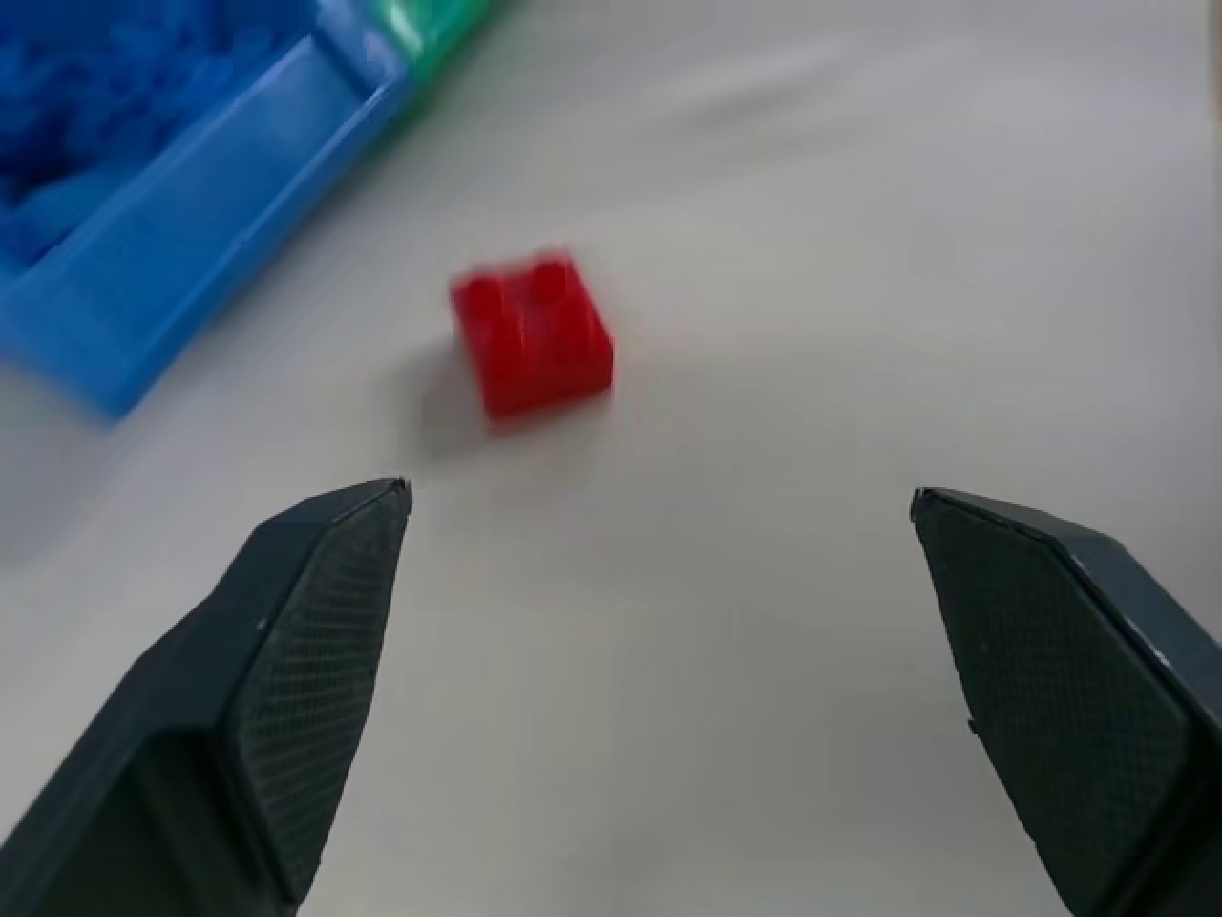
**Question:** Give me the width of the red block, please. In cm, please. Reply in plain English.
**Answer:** About 3.3 centimeters, judging by the image.

